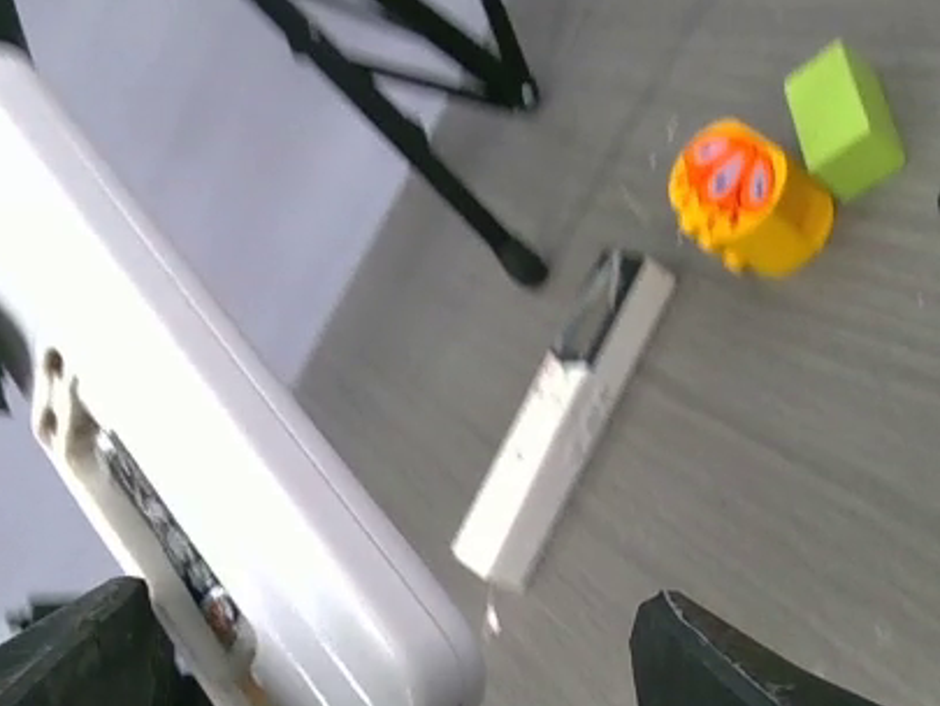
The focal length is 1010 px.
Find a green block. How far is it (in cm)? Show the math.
Pixel: (846, 133)
Opposite edges: (800, 136), (886, 104)
Apparent span = sqrt((886 - 800)^2 + (136 - 104)^2) = 92 px
Real span: about 3.1 cm
Depth = focal length * real span / apparent span = 1010 * 3.1 / 92 = 34.0 cm
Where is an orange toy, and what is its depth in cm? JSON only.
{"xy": [750, 205], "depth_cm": 36.7}
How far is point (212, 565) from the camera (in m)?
0.142
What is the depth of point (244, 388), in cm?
13.9
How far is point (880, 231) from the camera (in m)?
0.356
